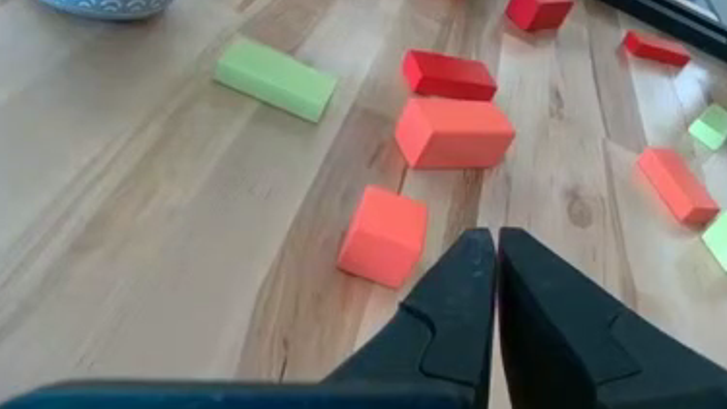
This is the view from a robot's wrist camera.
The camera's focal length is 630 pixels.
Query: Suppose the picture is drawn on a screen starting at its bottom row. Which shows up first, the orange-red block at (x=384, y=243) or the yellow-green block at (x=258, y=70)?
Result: the orange-red block
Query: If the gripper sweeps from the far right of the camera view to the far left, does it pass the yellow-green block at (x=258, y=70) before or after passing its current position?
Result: after
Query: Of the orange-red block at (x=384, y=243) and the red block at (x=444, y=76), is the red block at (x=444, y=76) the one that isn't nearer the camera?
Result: yes
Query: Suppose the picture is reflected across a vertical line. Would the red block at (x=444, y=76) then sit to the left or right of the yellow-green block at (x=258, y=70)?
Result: left
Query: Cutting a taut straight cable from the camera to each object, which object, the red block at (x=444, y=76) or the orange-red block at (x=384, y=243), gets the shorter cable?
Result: the orange-red block
